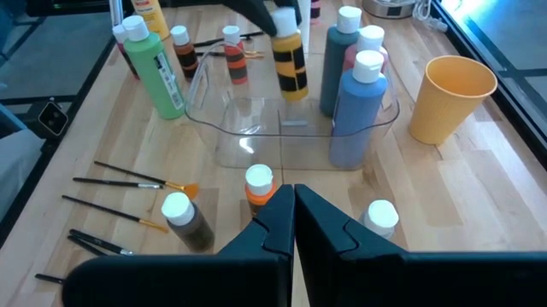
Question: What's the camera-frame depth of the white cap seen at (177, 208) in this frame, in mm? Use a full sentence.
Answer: The depth of the white cap seen at (177, 208) is 262 millimetres.

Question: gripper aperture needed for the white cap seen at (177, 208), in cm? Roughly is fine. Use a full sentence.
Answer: In reality, the white cap seen at (177, 208) is 3 centimetres wide.

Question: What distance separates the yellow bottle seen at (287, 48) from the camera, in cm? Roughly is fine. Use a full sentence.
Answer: The yellow bottle seen at (287, 48) is at a depth of 29 centimetres.

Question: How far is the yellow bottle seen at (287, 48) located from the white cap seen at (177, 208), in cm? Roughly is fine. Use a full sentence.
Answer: The segment joining the yellow bottle seen at (287, 48) and the white cap seen at (177, 208) has a length of 20 centimetres.

